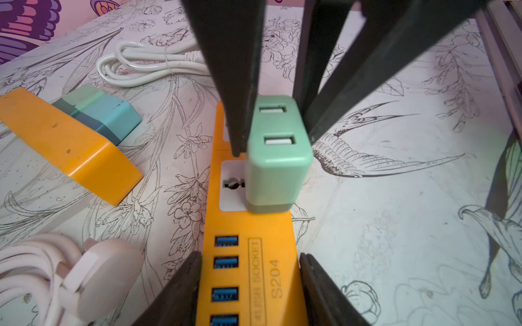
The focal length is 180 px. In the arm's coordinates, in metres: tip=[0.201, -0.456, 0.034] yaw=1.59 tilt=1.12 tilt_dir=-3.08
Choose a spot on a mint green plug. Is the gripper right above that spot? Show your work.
Mint green plug: at (280, 154)
Where the gripper would land: (252, 263)
Gap right in the picture: about 0.015 m
Gap up in the picture: about 0.028 m
Picture right, in the arm's axes = (cos(yaw), sin(yaw)) = (cos(1.59), sin(1.59)) = (-0.019, 1.000)
Picture up, in the arm's axes = (-sin(yaw), cos(yaw)) = (-1.000, -0.019)
Move = gap right * picture right + gap up * picture up = 0.015 * (-0.019, 1.000) + 0.028 * (-1.000, -0.019) = (-0.028, 0.014) m
New position = tip + move = (0.201, -0.456) + (-0.028, 0.014) = (0.173, -0.442) m
Length of the move = sqrt((-0.028)^2 + 0.014^2) = 0.031 m
Lined up (within 0.02 m)? 0.031 >= 0.02, so no
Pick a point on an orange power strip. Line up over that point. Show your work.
Orange power strip: at (251, 285)
Where the gripper would land: (252, 263)
Gap right in the picture: about 0.000 m
Gap up in the picture: about -0.010 m
Picture right, in the arm's axes = (cos(yaw), sin(yaw)) = (cos(1.59), sin(1.59)) = (-0.019, 1.000)
Picture up, in the arm's axes = (-sin(yaw), cos(yaw)) = (-1.000, -0.019)
Move = gap right * picture right + gap up * picture up = 0.000 * (-0.019, 1.000) + (-0.010) * (-1.000, -0.019) = (0.010, 0.000) m
New position = tip + move = (0.201, -0.456) + (0.010, 0.000) = (0.211, -0.456) m
Length of the move = sqrt(0.010^2 + 0.000^2) = 0.010 m
Lined up before moving (within 0.02 m)? 0.010 < 0.02, so yes
